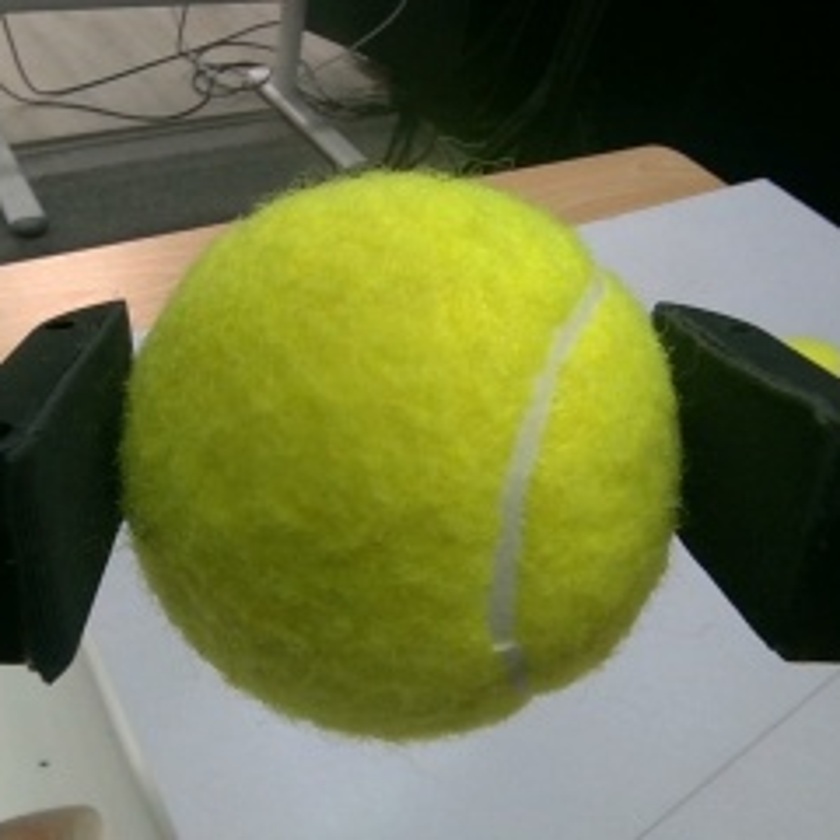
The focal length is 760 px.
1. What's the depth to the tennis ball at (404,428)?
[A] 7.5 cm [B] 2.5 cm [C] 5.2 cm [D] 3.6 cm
[A]
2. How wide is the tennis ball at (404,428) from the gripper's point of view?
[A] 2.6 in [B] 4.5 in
[A]
